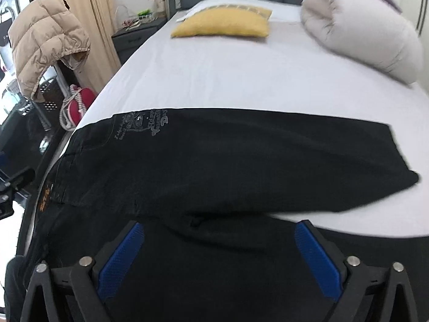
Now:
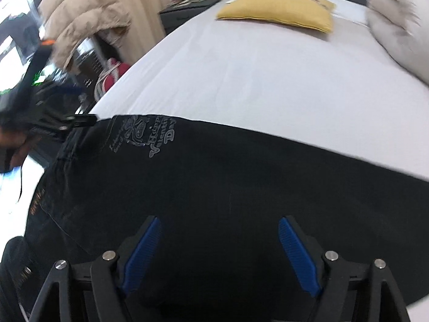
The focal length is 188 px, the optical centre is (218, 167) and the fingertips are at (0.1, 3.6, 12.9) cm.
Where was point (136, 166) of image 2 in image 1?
[144, 142]
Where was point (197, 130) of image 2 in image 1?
[186, 114]
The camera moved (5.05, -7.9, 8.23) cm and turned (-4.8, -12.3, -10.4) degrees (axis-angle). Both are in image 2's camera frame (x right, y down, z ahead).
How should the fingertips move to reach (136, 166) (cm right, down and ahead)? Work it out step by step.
In image 1: (144, 142)
Lens distortion: small
Corrected for the turn = (144, 142) rotated by (4.8, 12.3, 10.4) degrees = (193, 119)
Parallax in x = 193 - 136 = 57 px
Pixels from centre = 193 - 218 = -25 px
Depth = (focal length * move right - pixels from centre * move ahead) / parallax = (188 * 5.05 - (-25) * 8.23) / 57 = (949.4 - (-205.75)) / 57 = 1155.15 / 57 = 20.3 cm
Right of the camera: about -9.5 cm
Down from the camera: about -0.2 cm
From the fingertips = (right, down, depth) - fingertips = (-9.5, -0.2, 20.3) - (0.1, 3.6, 12.9) = (-9.6, -3.8, 7.4) cm
Between the fingers? no
